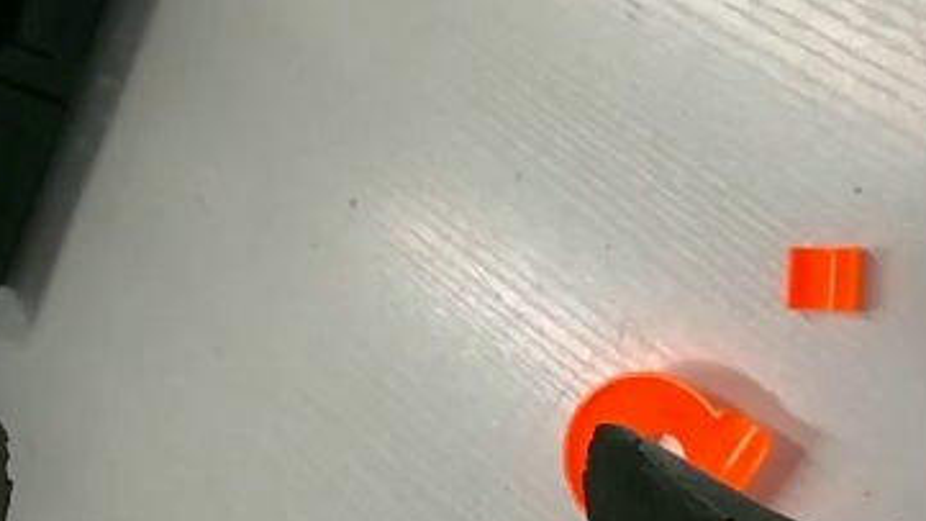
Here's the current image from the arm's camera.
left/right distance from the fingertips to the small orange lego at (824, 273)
Maybe 12.7 centimeters to the right.

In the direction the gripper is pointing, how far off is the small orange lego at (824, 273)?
The small orange lego at (824, 273) is 8.7 centimeters ahead.

